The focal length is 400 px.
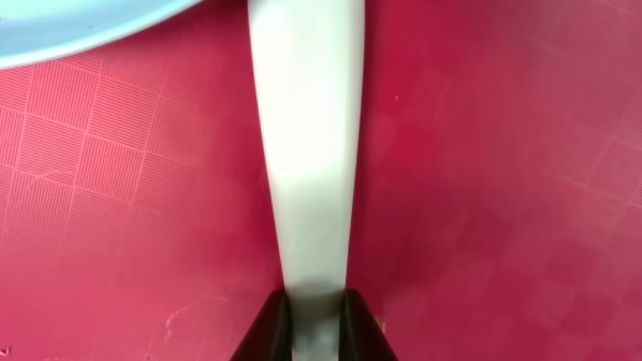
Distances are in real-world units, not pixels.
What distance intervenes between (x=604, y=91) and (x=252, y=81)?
0.256 feet

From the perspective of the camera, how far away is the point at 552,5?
83 mm

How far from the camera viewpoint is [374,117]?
8.7cm

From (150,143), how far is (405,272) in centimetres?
6.6

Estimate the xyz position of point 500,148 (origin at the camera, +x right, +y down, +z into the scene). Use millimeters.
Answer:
(41, -7, 91)

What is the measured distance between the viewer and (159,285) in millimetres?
94

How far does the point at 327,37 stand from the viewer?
0.074m

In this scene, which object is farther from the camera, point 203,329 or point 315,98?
point 203,329

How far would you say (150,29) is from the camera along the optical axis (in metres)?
0.078

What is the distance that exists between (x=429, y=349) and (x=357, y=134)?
0.200 ft

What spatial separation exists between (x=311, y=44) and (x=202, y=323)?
0.229ft

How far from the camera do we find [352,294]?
8.8 cm

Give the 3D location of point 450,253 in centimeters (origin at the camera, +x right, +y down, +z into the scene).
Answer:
(3.1, 1.8, 9.8)

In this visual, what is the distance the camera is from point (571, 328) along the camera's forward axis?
0.351 ft

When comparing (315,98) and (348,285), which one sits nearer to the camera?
(315,98)

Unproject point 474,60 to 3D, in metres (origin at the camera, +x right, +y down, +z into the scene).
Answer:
(0.033, -0.026, 0.085)

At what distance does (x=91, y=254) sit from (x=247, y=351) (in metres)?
0.049

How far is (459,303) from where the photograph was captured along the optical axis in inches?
4.01

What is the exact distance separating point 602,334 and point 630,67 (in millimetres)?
70

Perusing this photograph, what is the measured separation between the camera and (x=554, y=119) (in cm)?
9.0
